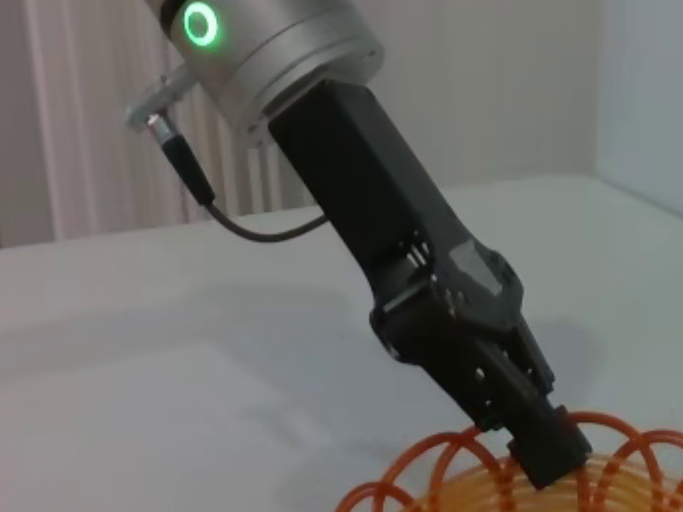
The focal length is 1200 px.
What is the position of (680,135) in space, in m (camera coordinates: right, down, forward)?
(0.230, -0.082, 0.804)

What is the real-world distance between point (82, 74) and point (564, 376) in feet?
4.470

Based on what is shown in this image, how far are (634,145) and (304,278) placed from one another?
0.291 meters

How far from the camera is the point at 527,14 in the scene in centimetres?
124.8

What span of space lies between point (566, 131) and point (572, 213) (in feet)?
1.390

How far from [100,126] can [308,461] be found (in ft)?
4.609

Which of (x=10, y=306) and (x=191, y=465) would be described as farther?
(x=10, y=306)

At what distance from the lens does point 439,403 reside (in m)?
0.549

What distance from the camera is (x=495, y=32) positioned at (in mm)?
1329

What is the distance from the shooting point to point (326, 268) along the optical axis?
72.8 centimetres

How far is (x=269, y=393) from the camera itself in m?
0.570

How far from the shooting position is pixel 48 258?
767mm

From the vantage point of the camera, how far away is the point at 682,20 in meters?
0.784

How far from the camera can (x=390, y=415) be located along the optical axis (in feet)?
1.779

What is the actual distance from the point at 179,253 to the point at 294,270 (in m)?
0.084

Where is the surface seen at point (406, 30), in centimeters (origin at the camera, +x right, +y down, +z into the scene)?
(8.4, -29.4, 157.3)

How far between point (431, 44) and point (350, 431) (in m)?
1.036

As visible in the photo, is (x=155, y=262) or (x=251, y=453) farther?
(x=155, y=262)

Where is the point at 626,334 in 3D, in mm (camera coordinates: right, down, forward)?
(148, 41, 614)

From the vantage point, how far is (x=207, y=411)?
0.558 m
